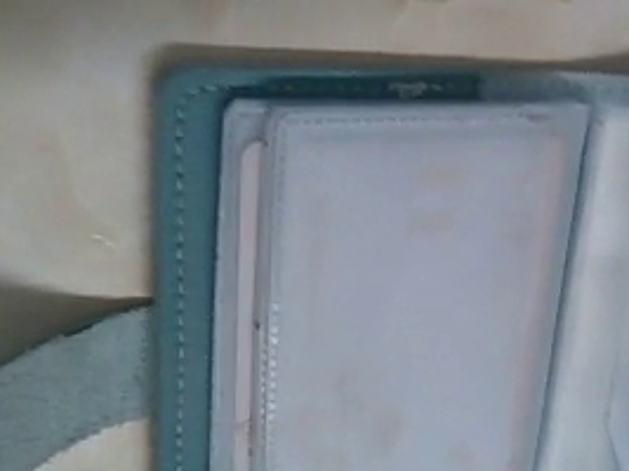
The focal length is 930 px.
> closer to camera: the spot at pixel 31,455 or the spot at pixel 371,469?
the spot at pixel 31,455
> Tell me the distance between the camera and the spot at pixel 314,439.
6.7 inches
> Which is the closer of the two, the spot at pixel 116,29 or the spot at pixel 434,427?
the spot at pixel 116,29
> Checking: how far is the spot at pixel 616,281 from my camera right now?
7.3 inches
